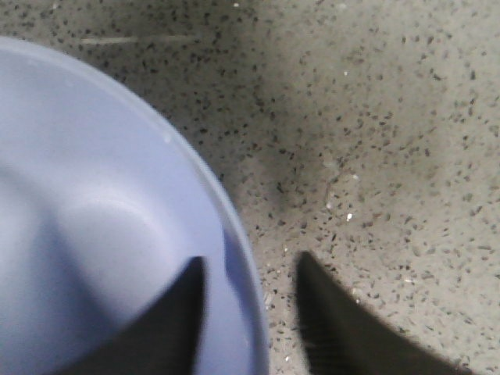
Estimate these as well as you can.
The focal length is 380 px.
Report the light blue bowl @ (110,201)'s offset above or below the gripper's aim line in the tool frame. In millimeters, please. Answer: Up 10 millimetres.
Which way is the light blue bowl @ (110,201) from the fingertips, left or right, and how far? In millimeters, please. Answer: Left 56 millimetres.
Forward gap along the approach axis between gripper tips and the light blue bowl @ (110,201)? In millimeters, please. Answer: 39 millimetres.
